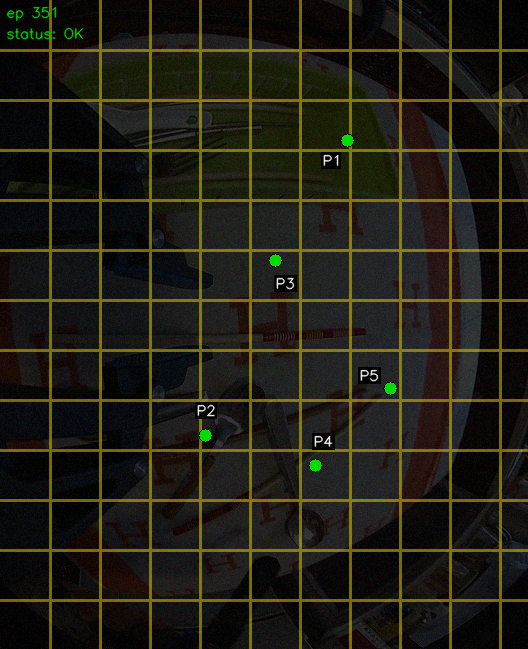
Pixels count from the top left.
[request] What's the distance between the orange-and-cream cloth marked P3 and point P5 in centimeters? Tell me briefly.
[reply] The distance is about 17.0 centimetres.
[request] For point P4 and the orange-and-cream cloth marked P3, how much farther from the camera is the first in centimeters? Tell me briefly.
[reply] Something like 3.1 centimetres.
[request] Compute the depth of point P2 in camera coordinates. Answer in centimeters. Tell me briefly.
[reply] Close to 16.1 centimetres.
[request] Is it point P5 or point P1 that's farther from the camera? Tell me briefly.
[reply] I'd go with point P5.
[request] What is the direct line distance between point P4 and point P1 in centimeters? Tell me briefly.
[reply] 29.5 centimetres or so.
